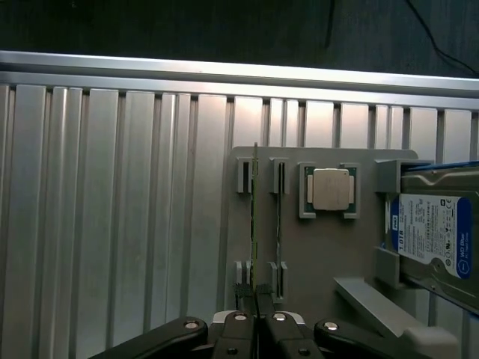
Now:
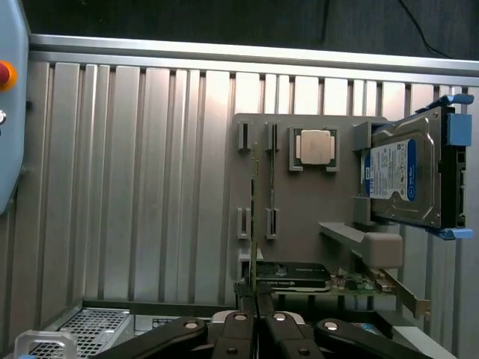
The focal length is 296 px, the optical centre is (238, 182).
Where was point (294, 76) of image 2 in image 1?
[305, 101]
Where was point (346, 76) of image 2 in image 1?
[367, 101]
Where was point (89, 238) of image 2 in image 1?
[58, 296]
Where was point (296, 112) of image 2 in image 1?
[306, 144]
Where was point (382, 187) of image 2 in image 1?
[417, 246]
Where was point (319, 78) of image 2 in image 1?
[335, 102]
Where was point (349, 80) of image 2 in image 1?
[370, 105]
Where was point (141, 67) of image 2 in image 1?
[120, 90]
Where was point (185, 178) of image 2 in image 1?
[173, 224]
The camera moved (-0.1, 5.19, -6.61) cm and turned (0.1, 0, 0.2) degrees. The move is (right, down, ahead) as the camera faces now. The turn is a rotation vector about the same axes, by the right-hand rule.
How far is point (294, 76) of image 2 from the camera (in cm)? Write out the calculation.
Match in image 1: (305, 101)
Lens distortion: small
With the camera's turn undone = (305, 101) rotated by (-0.1, 0, -0.2) degrees = (305, 101)
Shift in y = 101 - 76 = 25 px
Pixels from centre = 101 - 182 = -81 px
Depth = (focal length * move down - pixels from centre * move ahead) / shift = (296 * 5.19 - (-81) * (-6.61)) / 25 = (1536.24 - 535.41) / 25 = 1000.83 / 25 = 40.0 cm
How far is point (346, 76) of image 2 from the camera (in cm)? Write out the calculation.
Match in image 1: (367, 101)
Lens distortion: small
With the camera's turn undone = (367, 101) rotated by (-0.1, 0, -0.2) degrees = (367, 101)
Shift in y = 101 - 76 = 25 px
Pixels from centre = 101 - 182 = -81 px
Depth = (focal length * move down - pixels from centre * move ahead) / shift = (296 * 5.19 - (-81) * (-6.61)) / 25 = (1536.24 - 535.41) / 25 = 1000.83 / 25 = 40.0 cm
